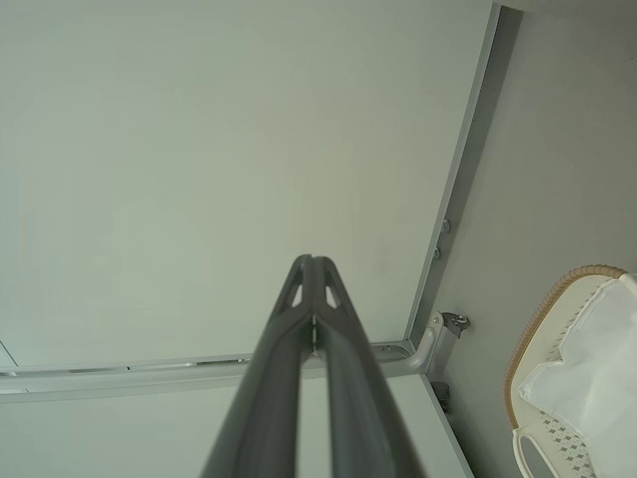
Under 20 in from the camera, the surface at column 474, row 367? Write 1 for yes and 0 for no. 0
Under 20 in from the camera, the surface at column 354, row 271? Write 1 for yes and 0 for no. 0
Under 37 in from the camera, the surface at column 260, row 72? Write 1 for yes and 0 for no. 1
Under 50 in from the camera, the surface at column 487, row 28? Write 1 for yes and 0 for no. 1
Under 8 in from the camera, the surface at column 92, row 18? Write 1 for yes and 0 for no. 0
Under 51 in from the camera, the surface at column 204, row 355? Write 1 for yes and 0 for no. 1
